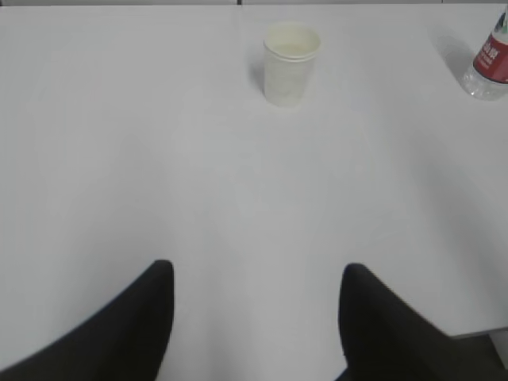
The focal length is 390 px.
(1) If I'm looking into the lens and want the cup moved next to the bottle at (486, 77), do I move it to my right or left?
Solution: left
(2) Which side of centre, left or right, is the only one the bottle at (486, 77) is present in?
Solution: right
